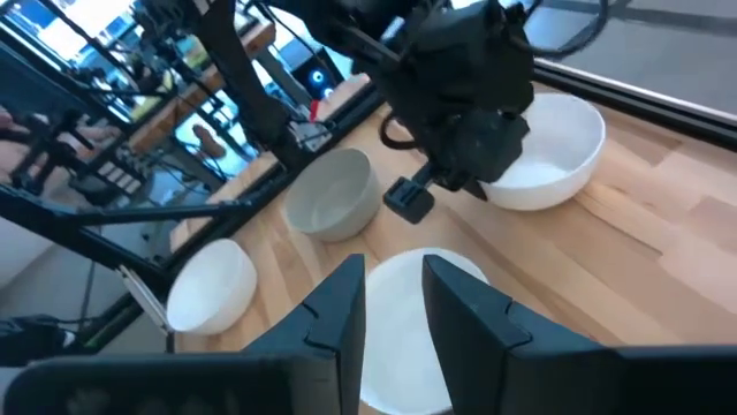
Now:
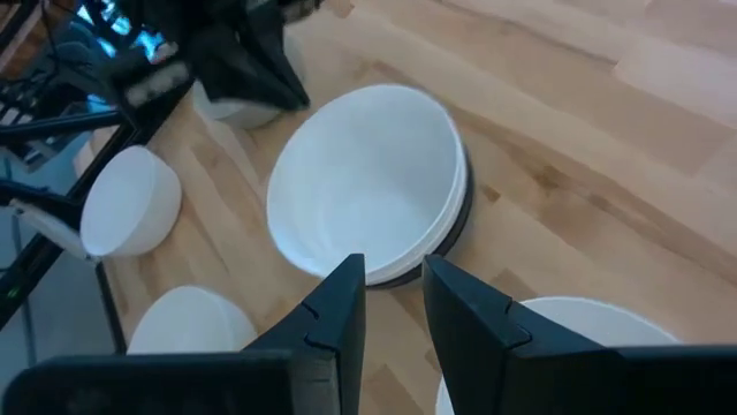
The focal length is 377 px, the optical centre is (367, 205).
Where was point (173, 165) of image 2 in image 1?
[253, 257]
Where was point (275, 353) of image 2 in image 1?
on the gripper
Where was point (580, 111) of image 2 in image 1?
[624, 290]
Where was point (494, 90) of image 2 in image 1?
[545, 254]
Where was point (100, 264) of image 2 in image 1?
[172, 335]
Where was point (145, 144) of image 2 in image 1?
[234, 235]
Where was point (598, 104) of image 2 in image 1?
[640, 287]
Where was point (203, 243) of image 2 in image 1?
hidden
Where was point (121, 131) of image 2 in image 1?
[217, 220]
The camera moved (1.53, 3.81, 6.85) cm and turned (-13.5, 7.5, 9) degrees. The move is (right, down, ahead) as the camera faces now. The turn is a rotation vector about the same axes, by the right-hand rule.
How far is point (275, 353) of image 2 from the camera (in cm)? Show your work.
Match in image 1: it moves with the camera, so can't triangulate
Depth ≈ 3.6 cm
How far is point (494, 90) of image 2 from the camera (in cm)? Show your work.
Match in image 1: (545, 254)
Lens distortion: small
With the camera's turn undone = (545, 254) rotated by (13.5, -7.5, -9) degrees = (487, 141)
Parallax in y = 141 − 90 = 51 px
Pixels from centre = 141 − 205 = -64 px
Depth = (focal length × move down − pixels from centre × move ahead) ÷ parallax = (377 × 3.81 − (-64) × 6.85) ÷ 51 = (1436.37 − (-438.4)) ÷ 51 = 1874.77 ÷ 51 = 36.8 cm
